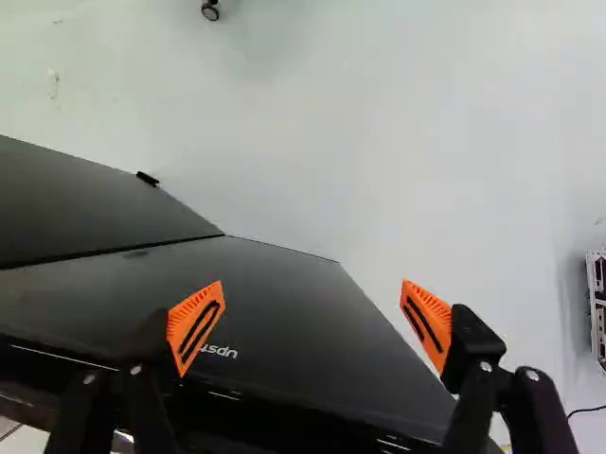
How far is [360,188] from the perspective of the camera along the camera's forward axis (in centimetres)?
91.4

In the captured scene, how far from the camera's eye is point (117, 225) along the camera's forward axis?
1.444 feet

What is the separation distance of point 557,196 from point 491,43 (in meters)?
0.694

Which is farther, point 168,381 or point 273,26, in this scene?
point 273,26

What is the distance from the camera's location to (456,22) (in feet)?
2.893

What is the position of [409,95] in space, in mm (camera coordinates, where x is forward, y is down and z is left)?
(899, -566, -392)

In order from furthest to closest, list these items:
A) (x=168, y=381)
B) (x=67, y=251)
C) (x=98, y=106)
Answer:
(x=98, y=106) → (x=67, y=251) → (x=168, y=381)

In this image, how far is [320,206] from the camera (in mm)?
914

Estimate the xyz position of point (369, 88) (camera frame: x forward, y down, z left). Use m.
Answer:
(0.895, -0.588, -0.231)

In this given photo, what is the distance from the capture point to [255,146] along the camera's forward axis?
35.35 inches

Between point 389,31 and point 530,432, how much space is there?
47.98 inches

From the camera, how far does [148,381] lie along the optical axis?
0.322 feet

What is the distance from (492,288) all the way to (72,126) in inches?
72.67

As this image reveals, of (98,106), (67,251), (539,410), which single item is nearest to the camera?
(539,410)

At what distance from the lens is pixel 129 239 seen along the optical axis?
0.422 meters

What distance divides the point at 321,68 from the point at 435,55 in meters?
0.459

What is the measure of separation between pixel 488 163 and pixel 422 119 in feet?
1.070

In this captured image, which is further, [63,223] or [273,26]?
[273,26]

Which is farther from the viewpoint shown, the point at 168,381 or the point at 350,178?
the point at 350,178

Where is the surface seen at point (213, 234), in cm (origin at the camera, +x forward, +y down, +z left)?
(79.9, -0.7, 34.6)

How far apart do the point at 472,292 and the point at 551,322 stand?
15.90 inches

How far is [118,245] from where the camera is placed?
38.4cm

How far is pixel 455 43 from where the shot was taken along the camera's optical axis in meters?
0.887
